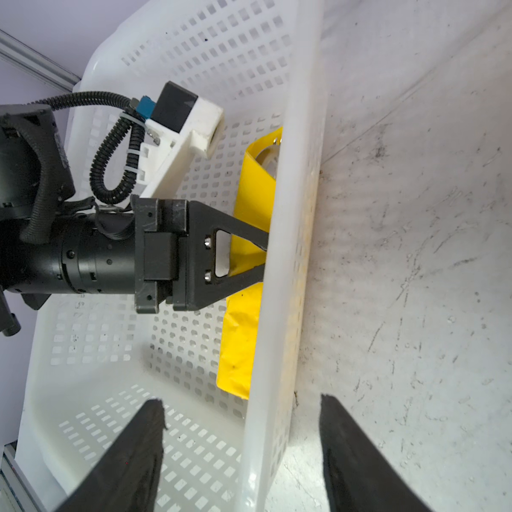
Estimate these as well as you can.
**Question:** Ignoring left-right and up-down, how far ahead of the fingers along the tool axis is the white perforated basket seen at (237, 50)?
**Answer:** Approximately 8.3 in

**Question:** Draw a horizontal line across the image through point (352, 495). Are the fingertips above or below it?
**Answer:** Above

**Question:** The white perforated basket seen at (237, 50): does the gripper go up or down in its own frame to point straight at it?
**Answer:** Up

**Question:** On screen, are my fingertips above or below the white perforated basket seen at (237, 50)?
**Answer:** Below

